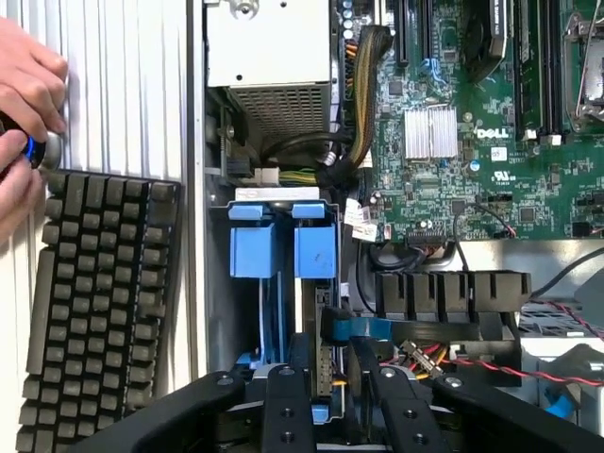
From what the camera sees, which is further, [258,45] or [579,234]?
[579,234]

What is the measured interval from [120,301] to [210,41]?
0.243 meters

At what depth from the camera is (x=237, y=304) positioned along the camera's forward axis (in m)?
0.251

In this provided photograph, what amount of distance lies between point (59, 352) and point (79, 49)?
0.983ft

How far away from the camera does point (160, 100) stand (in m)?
0.370

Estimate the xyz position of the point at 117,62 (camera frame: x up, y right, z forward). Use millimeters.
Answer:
(170, -187, 373)

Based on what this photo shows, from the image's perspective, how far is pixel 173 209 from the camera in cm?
34.2

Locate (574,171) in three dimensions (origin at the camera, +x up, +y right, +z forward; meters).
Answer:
(0.052, 0.236, 0.318)

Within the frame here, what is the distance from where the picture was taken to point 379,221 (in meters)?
0.330

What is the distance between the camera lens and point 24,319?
37.8cm

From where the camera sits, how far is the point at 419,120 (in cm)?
32.1

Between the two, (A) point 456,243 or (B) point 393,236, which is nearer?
(A) point 456,243

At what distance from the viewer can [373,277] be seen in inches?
13.12

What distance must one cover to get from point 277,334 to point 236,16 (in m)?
0.186

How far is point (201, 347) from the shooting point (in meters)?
0.184

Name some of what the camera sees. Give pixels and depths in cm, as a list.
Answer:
- black keyboard (94, 311): 34.1 cm
- disk (327, 377): 19.4 cm

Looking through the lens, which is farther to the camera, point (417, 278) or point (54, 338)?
point (54, 338)

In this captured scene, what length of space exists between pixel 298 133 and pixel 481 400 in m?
0.222
